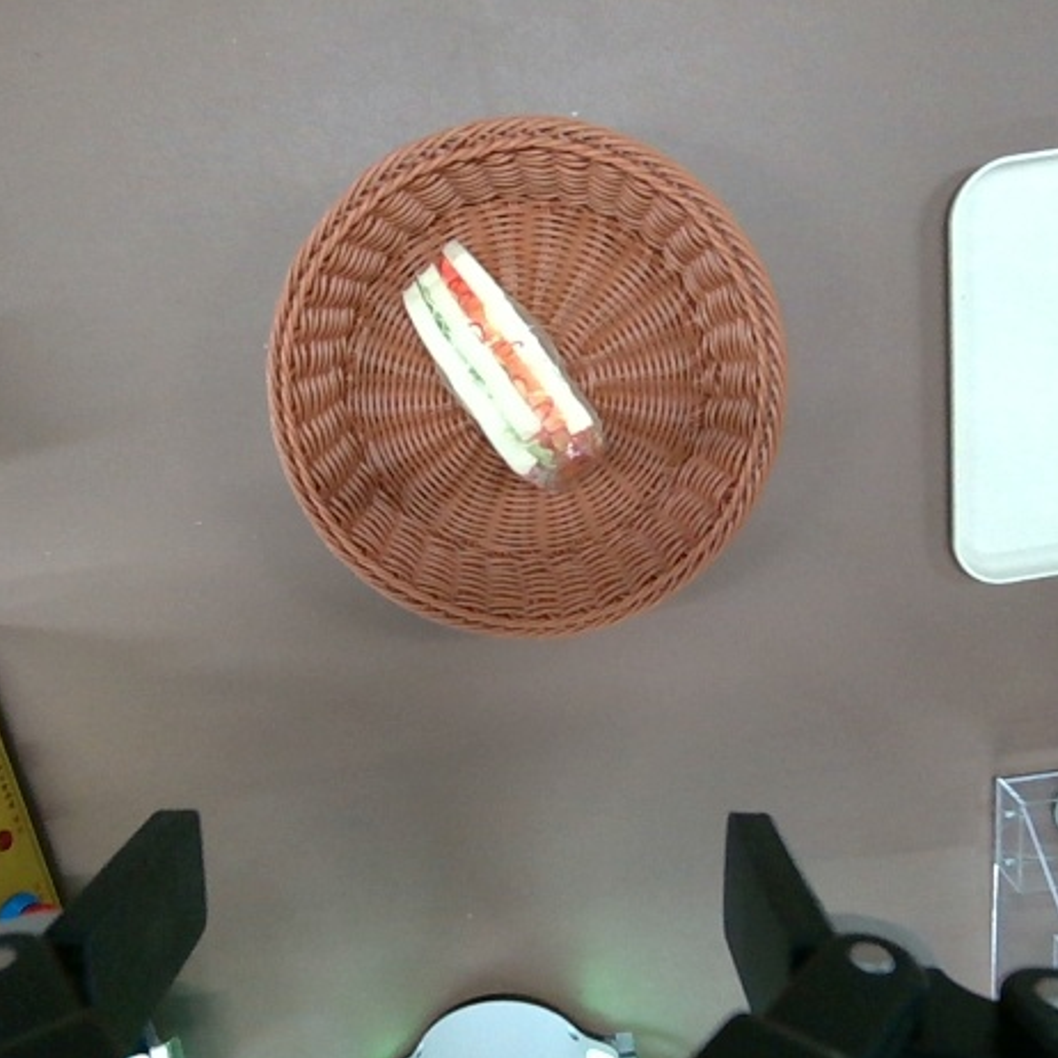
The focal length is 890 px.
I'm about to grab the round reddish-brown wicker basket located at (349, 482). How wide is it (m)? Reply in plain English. For the round reddish-brown wicker basket located at (349, 482), the width is 0.290 metres.
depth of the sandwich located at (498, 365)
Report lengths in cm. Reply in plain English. The sandwich located at (498, 365) sits 45.7 centimetres from the camera.
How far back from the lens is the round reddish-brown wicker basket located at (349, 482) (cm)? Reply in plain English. The distance between the lens and the round reddish-brown wicker basket located at (349, 482) is 54.3 centimetres.
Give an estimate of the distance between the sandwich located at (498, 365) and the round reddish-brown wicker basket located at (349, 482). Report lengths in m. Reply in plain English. Going straight from the sandwich located at (498, 365) to the round reddish-brown wicker basket located at (349, 482) covers 0.139 metres.
